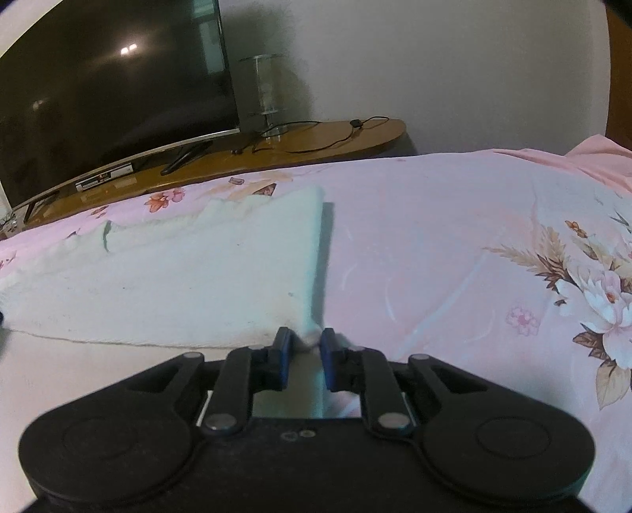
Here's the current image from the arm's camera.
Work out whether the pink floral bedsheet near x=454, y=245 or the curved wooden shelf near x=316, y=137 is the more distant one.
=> The curved wooden shelf
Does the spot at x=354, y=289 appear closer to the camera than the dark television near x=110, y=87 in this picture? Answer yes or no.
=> Yes
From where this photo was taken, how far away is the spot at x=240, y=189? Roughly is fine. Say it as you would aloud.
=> Thirty-four centimetres
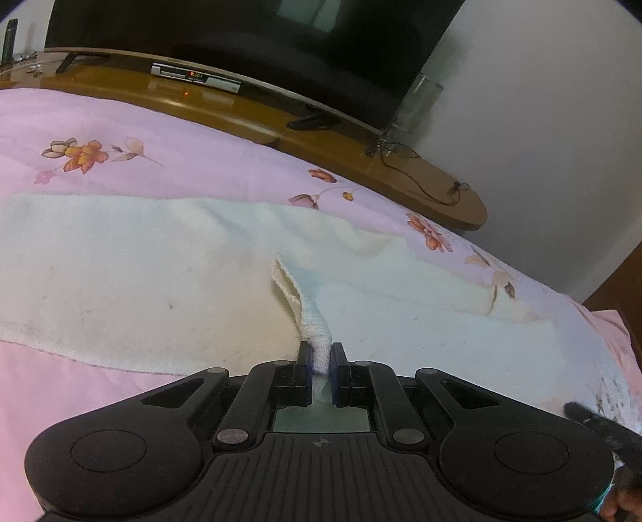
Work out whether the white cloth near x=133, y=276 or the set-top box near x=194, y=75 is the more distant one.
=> The set-top box
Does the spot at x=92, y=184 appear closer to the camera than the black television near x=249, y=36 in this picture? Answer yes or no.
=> Yes
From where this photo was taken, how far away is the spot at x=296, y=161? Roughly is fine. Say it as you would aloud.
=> Thirty-two centimetres
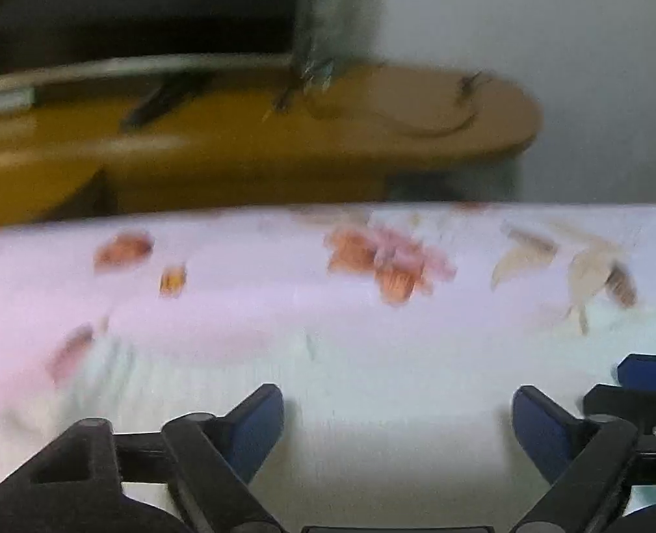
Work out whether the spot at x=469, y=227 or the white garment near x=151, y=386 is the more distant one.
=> The spot at x=469, y=227
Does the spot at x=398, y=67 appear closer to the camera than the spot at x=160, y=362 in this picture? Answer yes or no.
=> No
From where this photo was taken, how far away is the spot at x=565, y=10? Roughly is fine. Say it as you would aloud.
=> Eighty-six centimetres
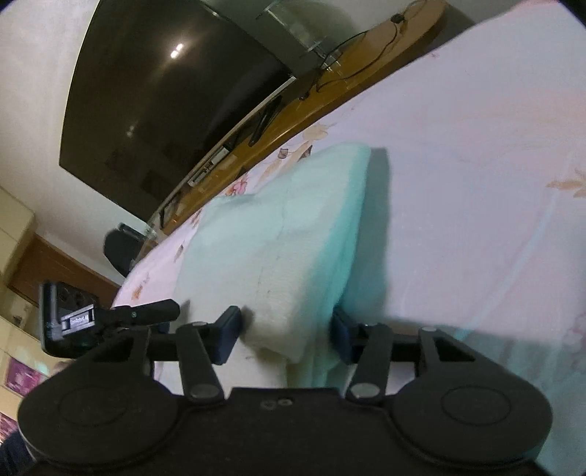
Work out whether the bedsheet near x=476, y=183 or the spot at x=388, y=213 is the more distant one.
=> The spot at x=388, y=213
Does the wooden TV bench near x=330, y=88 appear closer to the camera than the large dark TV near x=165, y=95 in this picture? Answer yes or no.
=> Yes
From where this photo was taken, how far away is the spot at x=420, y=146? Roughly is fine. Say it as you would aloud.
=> Seventeen centimetres
